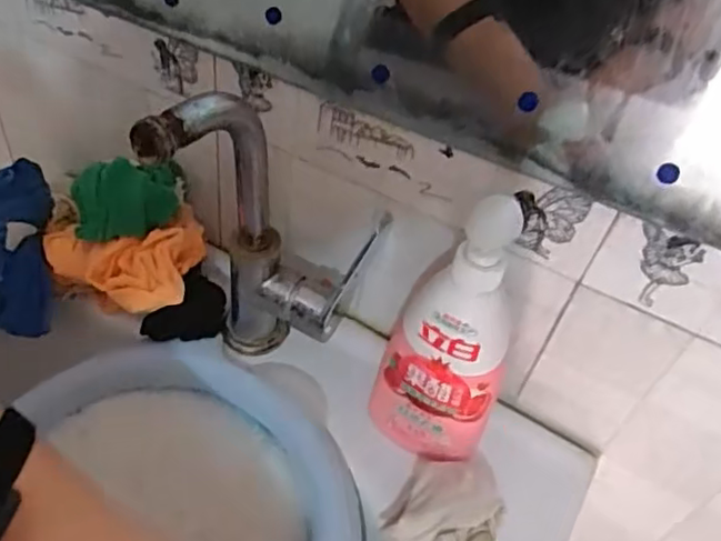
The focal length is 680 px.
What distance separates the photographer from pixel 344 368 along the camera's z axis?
1.857 ft

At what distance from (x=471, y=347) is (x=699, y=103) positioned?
17.9cm

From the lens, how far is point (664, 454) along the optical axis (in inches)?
20.86

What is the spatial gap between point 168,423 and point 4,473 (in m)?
0.231

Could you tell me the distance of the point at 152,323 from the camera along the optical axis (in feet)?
1.826

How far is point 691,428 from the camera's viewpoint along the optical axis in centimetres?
49.8

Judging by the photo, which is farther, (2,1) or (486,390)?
(2,1)

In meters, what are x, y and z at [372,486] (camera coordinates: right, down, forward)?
(0.009, 0.162, 0.514)

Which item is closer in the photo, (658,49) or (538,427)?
(658,49)

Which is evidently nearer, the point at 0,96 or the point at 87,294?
the point at 87,294

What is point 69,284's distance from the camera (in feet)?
1.885

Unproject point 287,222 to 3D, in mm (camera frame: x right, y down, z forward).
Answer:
(-63, -41, 577)

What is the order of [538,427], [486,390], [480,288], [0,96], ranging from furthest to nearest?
[0,96] > [538,427] > [486,390] > [480,288]

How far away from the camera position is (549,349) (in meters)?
0.516

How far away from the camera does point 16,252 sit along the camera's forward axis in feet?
1.794

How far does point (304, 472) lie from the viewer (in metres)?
0.526

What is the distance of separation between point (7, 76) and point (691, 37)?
2.033 feet

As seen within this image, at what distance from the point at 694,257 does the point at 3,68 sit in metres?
0.634

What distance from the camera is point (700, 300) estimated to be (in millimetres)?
434

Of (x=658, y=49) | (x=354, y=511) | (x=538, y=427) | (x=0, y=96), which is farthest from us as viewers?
(x=0, y=96)

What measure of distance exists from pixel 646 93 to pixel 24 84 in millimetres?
590

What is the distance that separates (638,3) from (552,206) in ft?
0.422

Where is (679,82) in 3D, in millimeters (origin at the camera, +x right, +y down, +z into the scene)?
(157, -93, 359)
